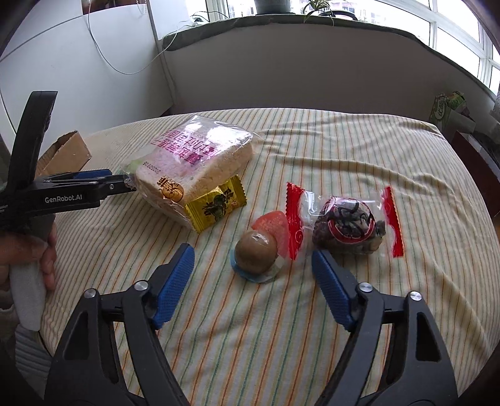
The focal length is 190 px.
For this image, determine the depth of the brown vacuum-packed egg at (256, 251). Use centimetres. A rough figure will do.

11 cm

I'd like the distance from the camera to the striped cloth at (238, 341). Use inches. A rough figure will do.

4 in

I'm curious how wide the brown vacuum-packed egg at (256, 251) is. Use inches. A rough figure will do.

1 in

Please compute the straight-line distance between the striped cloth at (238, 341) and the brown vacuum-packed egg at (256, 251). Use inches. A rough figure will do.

2 in

